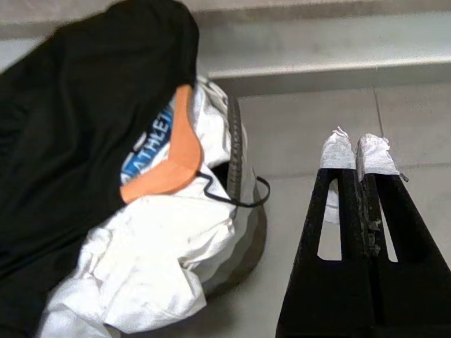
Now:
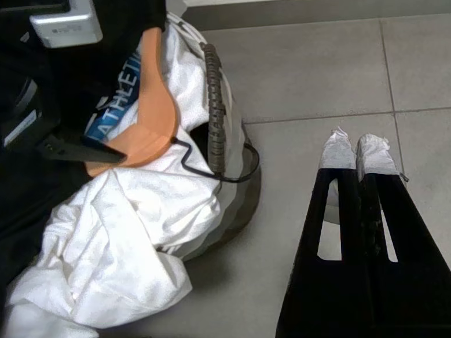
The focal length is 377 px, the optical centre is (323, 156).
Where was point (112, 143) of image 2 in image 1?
[144, 177]
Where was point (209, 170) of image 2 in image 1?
[227, 196]
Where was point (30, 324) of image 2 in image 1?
[61, 332]
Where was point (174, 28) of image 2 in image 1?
[202, 87]
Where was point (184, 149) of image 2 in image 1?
[206, 181]
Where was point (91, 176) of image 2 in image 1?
[125, 202]
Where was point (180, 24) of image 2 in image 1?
[207, 84]
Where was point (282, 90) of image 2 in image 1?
[287, 149]
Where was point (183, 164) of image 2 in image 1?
[205, 191]
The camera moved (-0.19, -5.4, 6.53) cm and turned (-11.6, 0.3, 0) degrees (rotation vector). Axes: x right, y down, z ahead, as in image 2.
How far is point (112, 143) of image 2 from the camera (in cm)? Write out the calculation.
Same point in image 1: (144, 177)
Lens distortion: small
Corrected for the turn = (144, 177) rotated by (11.6, -0.3, 0) degrees = (140, 100)
Shift in y = 100 - 143 = -43 px
Pixels from centre = 100 - 156 = -56 px
Depth = (focal length * move down - pixels from centre * move ahead) / shift = (377 * (-5.4) - (-56) * 6.53) / (-43) = (-2035.8 - (-365.68)) / (-43) = -1670.12 / (-43) = 38.8 cm
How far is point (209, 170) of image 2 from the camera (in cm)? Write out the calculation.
Same point in image 1: (227, 196)
Lens distortion: small
Corrected for the turn = (227, 196) rotated by (11.6, -0.3, 0) degrees = (225, 119)
Shift in y = 119 - 170 = -51 px
Pixels from centre = 119 - 156 = -37 px
Depth = (focal length * move down - pixels from centre * move ahead) / shift = (377 * (-5.4) - (-37) * 6.53) / (-51) = (-2035.8 - (-241.61)) / (-51) = -1794.19 / (-51) = 35.2 cm
